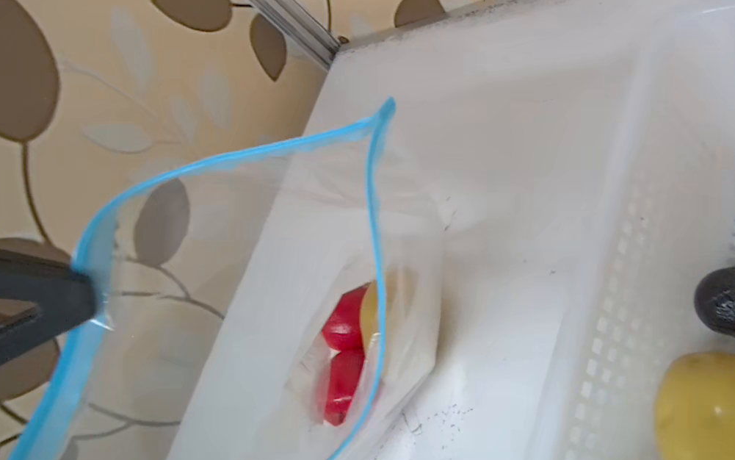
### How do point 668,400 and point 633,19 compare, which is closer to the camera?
point 668,400

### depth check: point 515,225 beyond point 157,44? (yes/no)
No.

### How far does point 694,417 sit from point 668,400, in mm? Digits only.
17

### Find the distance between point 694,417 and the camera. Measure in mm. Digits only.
211

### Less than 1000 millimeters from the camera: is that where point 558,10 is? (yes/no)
Yes.

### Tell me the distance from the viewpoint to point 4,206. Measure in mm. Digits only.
620

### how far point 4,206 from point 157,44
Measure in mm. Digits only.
236

